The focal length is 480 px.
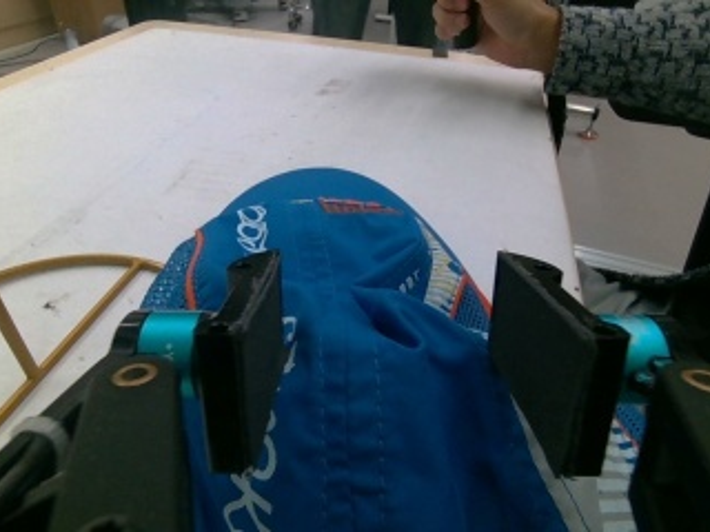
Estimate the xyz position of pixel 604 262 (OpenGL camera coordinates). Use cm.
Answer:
(66.3, 0.9, -129.5)

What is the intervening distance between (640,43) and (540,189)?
0.652ft

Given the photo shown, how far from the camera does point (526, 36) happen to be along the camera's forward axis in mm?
449

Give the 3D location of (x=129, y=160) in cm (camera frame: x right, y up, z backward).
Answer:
(-16.6, 7.8, -34.8)

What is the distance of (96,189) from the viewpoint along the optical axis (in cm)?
31.5

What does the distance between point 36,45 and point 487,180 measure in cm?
300.5

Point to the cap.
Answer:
[369,333]

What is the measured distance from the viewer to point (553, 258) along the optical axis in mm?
287

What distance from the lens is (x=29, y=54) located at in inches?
93.73

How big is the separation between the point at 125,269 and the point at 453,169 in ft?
0.787

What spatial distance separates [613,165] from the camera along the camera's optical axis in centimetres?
176.0

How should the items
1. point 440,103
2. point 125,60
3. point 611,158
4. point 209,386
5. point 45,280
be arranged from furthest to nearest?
point 611,158 → point 125,60 → point 440,103 → point 45,280 → point 209,386

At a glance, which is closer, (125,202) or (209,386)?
(209,386)

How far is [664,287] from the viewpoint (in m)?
0.391

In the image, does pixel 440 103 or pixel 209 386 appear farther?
pixel 440 103

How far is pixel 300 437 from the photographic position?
106 mm

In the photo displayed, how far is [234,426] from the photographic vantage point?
7.5cm

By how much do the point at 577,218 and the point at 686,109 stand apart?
3.639ft
